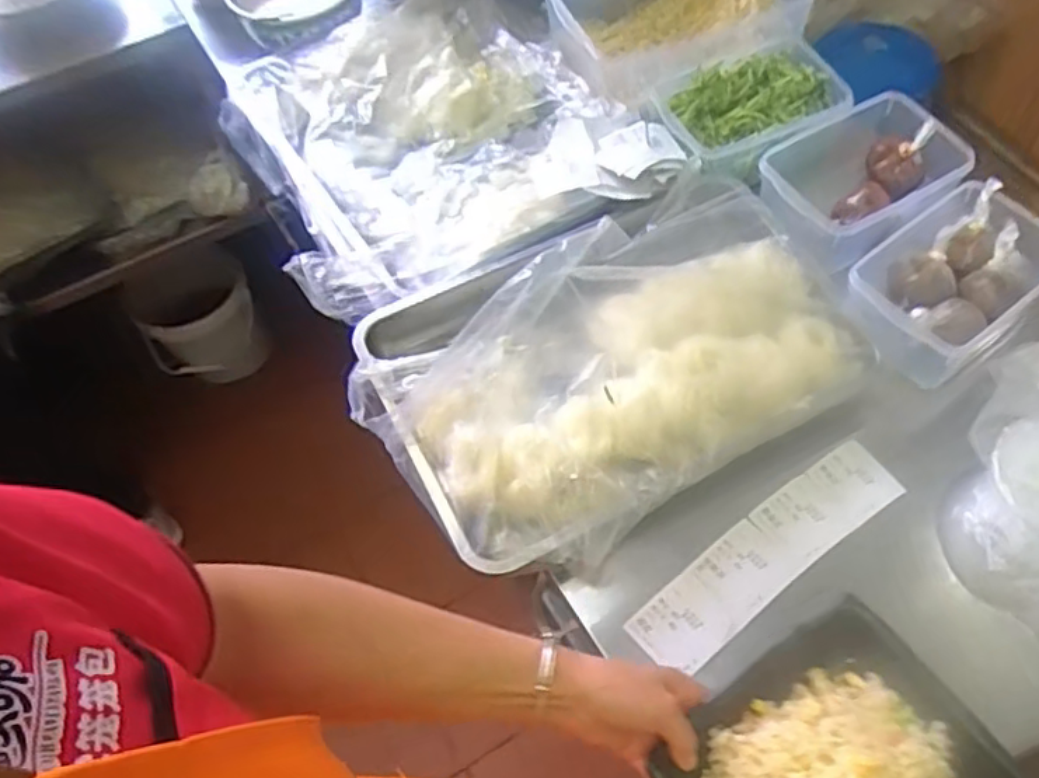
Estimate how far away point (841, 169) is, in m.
0.91
